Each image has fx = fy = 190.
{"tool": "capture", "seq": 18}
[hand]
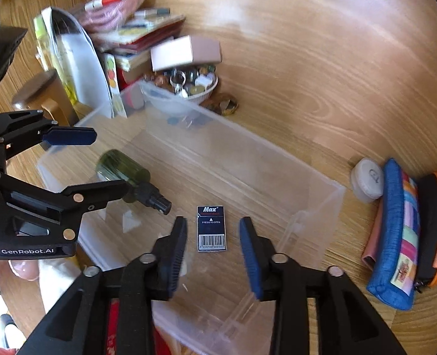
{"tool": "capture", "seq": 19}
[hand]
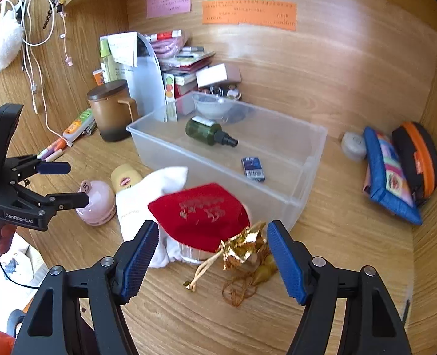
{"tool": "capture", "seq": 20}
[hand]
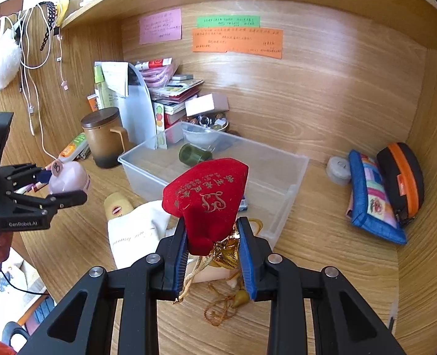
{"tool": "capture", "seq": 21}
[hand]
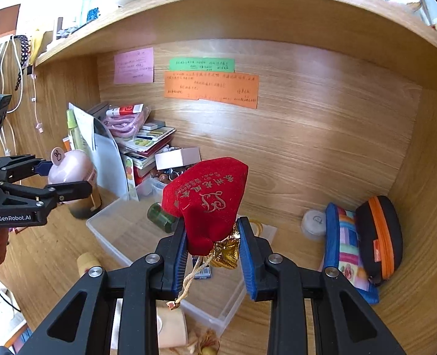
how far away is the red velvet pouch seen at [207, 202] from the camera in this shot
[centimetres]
It's about 11.0 centimetres away.
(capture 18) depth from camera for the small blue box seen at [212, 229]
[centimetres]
Roughly 17.9 centimetres.
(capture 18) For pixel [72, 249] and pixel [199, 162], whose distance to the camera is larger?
The farther one is pixel [199, 162].
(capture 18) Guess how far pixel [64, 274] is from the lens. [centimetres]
8.8 centimetres, roughly.
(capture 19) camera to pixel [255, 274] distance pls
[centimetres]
It's roughly 17.4 centimetres from the lens.
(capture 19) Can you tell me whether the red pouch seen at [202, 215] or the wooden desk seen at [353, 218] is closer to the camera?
It looks like the red pouch is nearer.
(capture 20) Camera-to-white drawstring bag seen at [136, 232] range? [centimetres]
Around 17.8 centimetres.
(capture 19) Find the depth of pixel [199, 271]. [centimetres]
Looks like 13.6 centimetres.
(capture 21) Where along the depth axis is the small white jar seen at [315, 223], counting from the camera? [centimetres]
Somewhere near 34.0 centimetres.
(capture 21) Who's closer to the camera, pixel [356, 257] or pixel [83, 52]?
Pixel [356, 257] sits closer.
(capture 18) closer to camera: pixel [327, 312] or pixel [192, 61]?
It looks like pixel [327, 312] is nearer.
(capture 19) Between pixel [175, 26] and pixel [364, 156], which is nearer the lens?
Pixel [364, 156], I think.
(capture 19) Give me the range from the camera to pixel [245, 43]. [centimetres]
Maybe 32.9 centimetres.
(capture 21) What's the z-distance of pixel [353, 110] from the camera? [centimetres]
About 25.0 centimetres from the camera.
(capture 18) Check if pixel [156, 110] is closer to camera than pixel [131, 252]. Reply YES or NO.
NO
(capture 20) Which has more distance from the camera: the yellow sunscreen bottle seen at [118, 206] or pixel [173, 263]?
I think the yellow sunscreen bottle seen at [118, 206].
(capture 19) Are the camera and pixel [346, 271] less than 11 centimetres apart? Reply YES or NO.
YES
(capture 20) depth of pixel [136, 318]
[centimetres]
It's roughly 4.3 centimetres from the lens.
